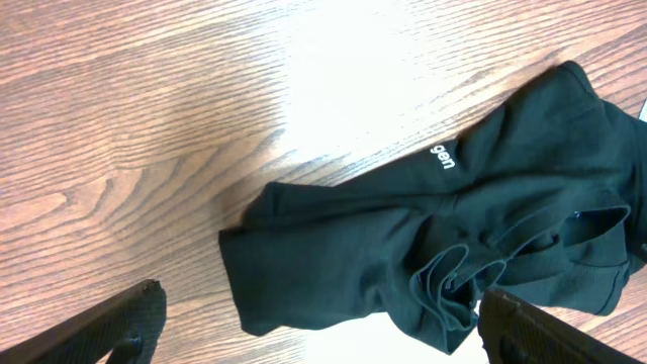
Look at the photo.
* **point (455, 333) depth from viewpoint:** 28.4 cm.
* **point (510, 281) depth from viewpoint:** 29.6 cm.
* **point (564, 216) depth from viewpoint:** 27.8 cm.
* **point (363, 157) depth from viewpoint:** 28.7 cm.
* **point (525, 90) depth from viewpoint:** 28.8 cm.
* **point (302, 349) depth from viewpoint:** 31.8 cm.
